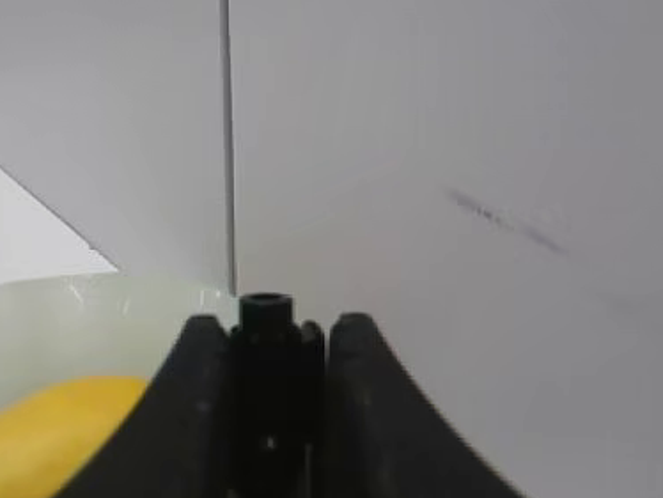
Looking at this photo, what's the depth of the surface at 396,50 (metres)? 0.276 metres
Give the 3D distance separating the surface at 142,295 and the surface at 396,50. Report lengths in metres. 0.203 metres
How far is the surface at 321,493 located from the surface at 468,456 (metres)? 0.033 metres
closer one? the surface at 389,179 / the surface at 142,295 the surface at 389,179
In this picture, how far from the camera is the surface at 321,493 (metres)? 0.114 metres
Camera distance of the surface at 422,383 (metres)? 0.340 metres
